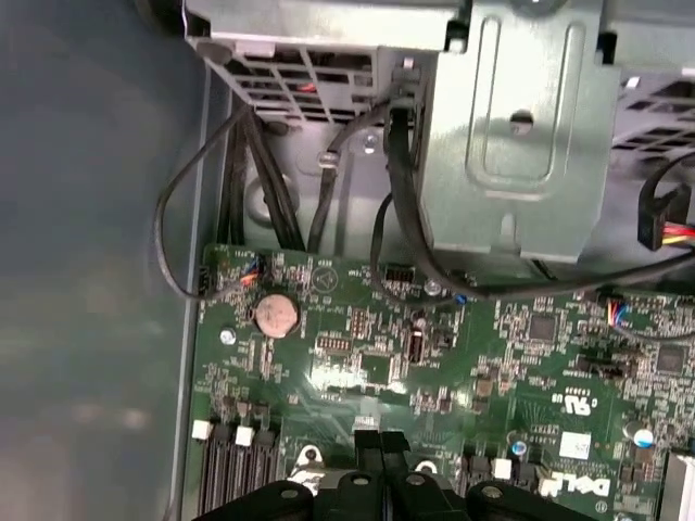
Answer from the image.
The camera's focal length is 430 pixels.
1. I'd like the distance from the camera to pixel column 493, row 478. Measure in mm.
About 193 millimetres.
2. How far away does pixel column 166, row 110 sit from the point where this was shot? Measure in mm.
About 164 millimetres.
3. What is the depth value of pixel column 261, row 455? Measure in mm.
About 206 millimetres.
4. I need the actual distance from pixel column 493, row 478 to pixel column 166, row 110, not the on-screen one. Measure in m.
About 0.209 metres.
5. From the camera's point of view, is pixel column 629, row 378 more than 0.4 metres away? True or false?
False.
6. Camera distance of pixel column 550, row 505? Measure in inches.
About 3.5 inches.
